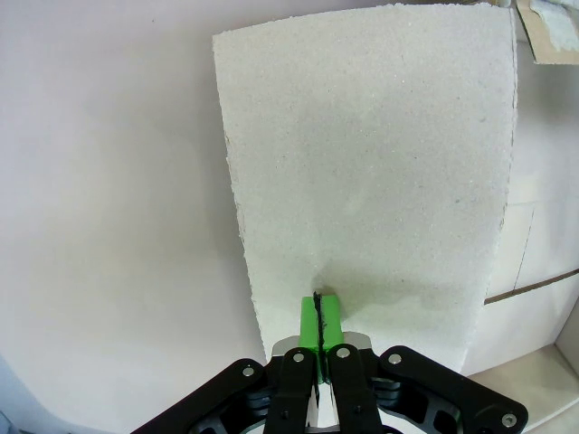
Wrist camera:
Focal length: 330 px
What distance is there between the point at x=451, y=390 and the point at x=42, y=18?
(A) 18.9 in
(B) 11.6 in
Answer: (B) 11.6 in
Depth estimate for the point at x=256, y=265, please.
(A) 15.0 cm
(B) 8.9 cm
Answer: (A) 15.0 cm
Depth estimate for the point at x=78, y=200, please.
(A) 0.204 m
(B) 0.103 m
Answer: (A) 0.204 m
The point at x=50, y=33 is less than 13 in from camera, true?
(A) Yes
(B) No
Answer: (A) Yes
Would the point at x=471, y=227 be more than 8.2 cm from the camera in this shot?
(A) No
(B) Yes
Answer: (B) Yes
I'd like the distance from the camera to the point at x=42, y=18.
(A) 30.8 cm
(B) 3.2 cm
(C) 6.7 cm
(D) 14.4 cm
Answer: (D) 14.4 cm
